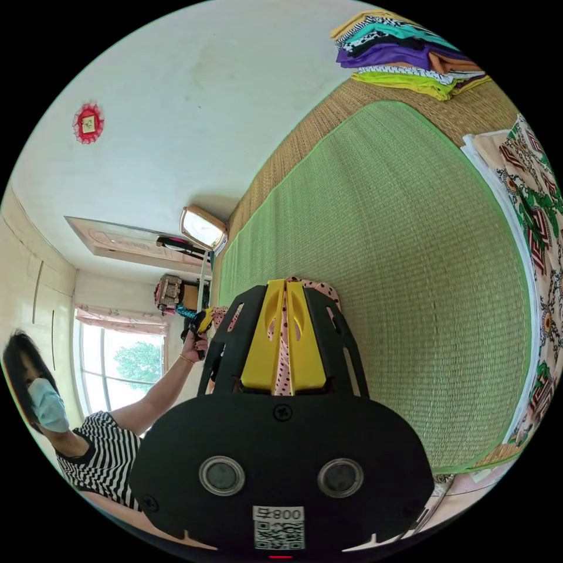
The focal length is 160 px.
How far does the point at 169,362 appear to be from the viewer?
2.984 meters

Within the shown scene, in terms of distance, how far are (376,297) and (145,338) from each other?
4.437 metres

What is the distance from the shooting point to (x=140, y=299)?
2.892m

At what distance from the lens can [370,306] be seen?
26.7 cm

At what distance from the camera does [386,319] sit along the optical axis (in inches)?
9.38

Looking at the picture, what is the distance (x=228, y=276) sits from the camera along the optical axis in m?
1.102

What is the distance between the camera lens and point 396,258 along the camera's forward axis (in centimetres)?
24.0

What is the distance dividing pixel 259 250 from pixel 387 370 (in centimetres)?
65.0

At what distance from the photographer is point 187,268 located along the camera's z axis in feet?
8.476

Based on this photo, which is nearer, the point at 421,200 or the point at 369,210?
the point at 421,200

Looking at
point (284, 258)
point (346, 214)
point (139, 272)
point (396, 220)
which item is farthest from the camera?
point (139, 272)

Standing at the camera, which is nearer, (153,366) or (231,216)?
(231,216)

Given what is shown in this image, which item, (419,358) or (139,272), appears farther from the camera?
(139,272)

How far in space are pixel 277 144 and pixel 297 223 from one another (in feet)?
2.132

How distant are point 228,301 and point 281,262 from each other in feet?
2.016

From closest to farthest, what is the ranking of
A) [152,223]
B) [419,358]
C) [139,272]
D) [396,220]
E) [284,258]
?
[419,358] → [396,220] → [284,258] → [152,223] → [139,272]

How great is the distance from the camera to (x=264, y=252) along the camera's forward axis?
675 mm

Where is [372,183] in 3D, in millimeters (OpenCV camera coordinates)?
(191, -220, 284)

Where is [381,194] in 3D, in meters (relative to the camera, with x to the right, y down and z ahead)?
(0.197, -0.184, 0.268)

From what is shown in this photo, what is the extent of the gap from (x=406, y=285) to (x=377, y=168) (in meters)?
0.265

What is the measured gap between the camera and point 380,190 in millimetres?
270

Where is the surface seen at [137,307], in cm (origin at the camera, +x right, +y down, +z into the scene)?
(-332.6, 50.1, 282.2)

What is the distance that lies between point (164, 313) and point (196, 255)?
1.921 metres
